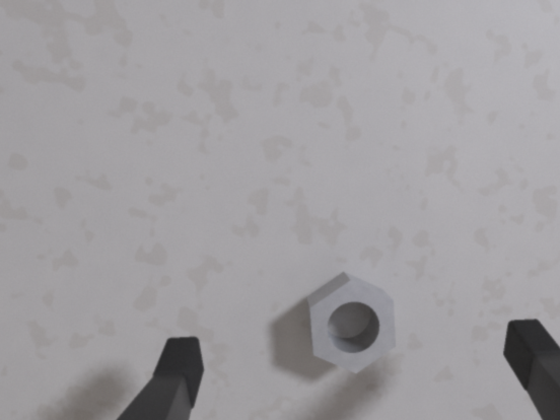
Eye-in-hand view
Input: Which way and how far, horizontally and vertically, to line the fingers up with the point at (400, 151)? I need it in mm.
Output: 18 right, then 40 up
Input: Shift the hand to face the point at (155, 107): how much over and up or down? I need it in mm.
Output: 57 left, then 55 up
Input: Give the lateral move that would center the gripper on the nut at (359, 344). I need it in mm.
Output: 4 right
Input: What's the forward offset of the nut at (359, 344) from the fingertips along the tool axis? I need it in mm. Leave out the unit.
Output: 21
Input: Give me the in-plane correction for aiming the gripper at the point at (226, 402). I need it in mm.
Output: 39 left, then 37 down
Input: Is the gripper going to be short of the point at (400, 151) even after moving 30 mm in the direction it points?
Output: yes
